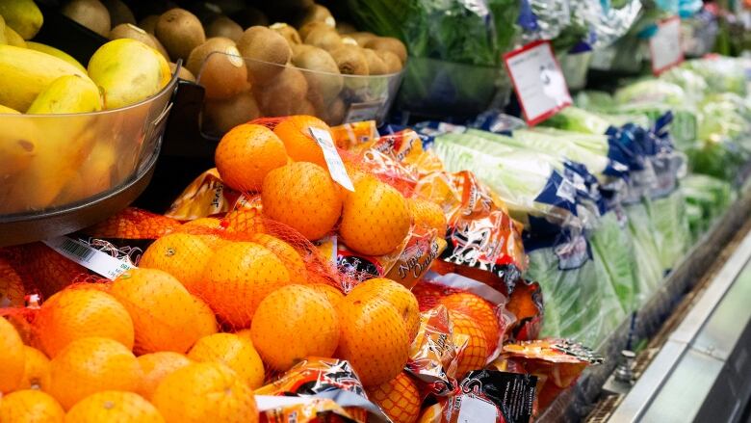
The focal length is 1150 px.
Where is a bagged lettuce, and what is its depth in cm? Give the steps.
Position in the image: (572, 286)
Opposite edges: (535, 221), (602, 341)
Size in the image = sqrt((602 - 535)^2 + (341 - 221)^2) = 137 px
Physical size: about 16.6 cm
Depth = focal length * physical size / size in the image = 1150 * 16.6 / 137 = 139.3 cm
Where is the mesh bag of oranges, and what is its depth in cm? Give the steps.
Position in the image: (322, 197)
Opposite edges: (216, 152), (443, 245)
Size in the image = sqrt((443 - 216)^2 + (245 - 152)^2) = 245 px
Physical size: about 22.7 cm
Depth = focal length * physical size / size in the image = 1150 * 22.7 / 245 = 106.6 cm
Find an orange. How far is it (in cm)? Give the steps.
Position in the image: (162, 311)
Opposite edges: (117, 277), (199, 337)
Size in the image = sqrt((199 - 117)^2 + (337 - 277)^2) = 102 px
Physical size: about 7.9 cm
Depth = focal length * physical size / size in the image = 1150 * 7.9 / 102 = 89.1 cm
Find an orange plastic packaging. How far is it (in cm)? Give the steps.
Position in the image: (548, 364)
Opposite edges: (491, 363), (600, 363)
Size in the image = 600 - 491 = 109 px
Physical size: about 10.8 cm
Depth = focal length * physical size / size in the image = 1150 * 10.8 / 109 = 113.9 cm
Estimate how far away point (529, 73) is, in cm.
163.3
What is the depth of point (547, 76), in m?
1.669
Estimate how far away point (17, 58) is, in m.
0.941
